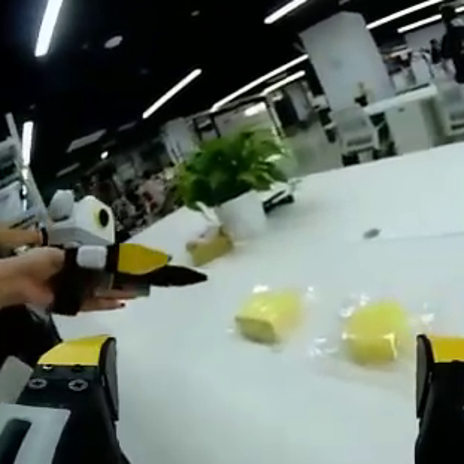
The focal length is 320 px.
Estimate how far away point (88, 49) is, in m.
3.106
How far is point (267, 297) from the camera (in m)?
0.501
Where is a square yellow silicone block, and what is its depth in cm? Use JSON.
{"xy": [270, 315], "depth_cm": 44.6}
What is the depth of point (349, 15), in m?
5.159
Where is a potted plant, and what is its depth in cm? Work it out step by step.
Pixel: (234, 166)
Edge pixels: (213, 208), (268, 131)
Apparent size = sqrt((268 - 213)**2 + (208 - 131)**2) = 95 px
Real size ~ 29.4 cm
Depth = focal length * real size / apparent size = 320 * 29.4 / 95 = 99.0 cm
